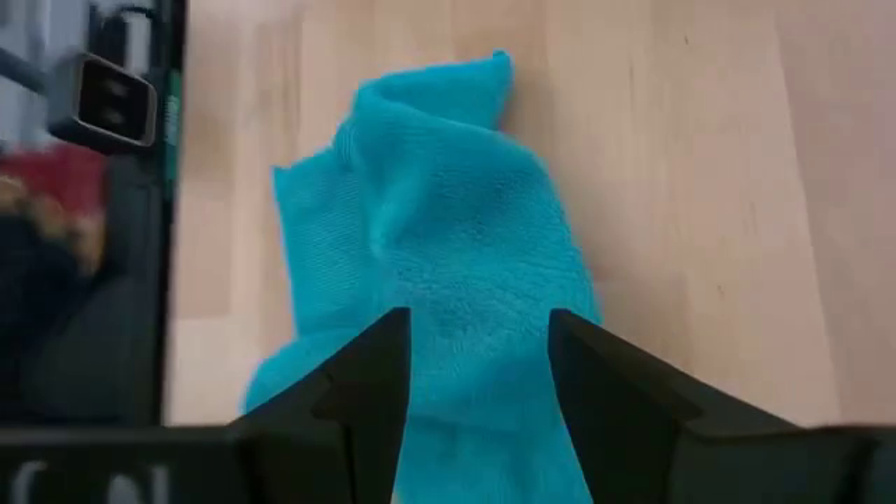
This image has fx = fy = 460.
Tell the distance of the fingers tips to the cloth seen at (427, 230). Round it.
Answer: 0.09 metres
